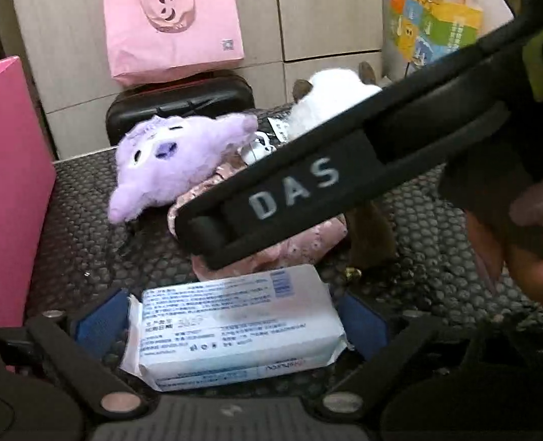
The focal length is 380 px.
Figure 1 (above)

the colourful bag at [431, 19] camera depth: 664 mm
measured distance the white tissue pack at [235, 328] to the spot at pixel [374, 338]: 56 mm
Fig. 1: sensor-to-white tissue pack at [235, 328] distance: 143 mm
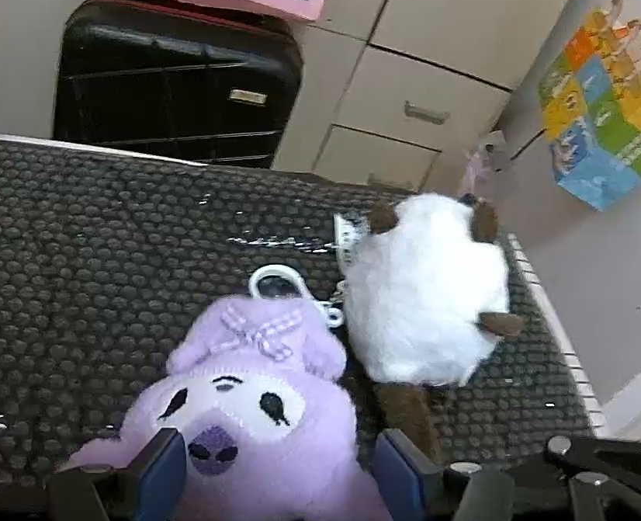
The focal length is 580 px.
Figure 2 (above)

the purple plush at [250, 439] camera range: 141 mm
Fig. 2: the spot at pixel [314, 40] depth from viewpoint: 988 mm
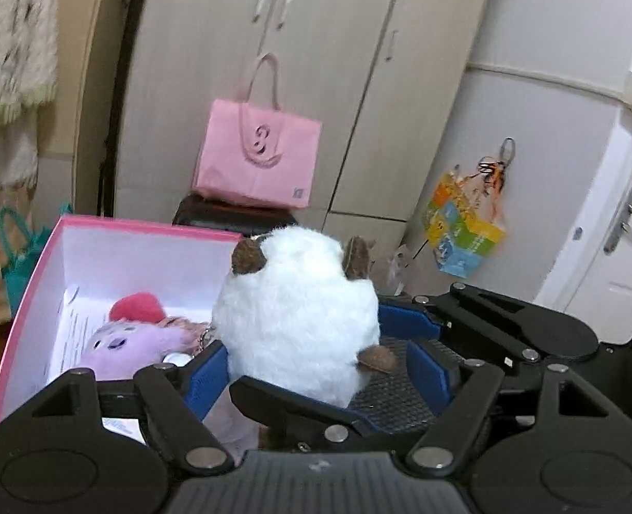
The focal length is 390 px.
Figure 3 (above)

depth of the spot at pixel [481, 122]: 1126 mm
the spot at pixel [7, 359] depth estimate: 185 mm
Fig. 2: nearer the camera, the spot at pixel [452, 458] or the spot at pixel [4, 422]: The spot at pixel [4, 422]
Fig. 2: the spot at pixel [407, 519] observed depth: 117 mm
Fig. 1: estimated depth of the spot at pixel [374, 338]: 112 mm
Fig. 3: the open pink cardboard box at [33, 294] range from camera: 253 mm
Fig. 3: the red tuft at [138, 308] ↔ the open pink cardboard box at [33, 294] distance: 126 mm
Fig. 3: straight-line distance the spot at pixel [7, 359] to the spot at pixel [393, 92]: 1212 mm
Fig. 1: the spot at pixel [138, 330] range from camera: 140 mm
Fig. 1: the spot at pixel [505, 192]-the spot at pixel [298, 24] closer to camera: The spot at pixel [505, 192]
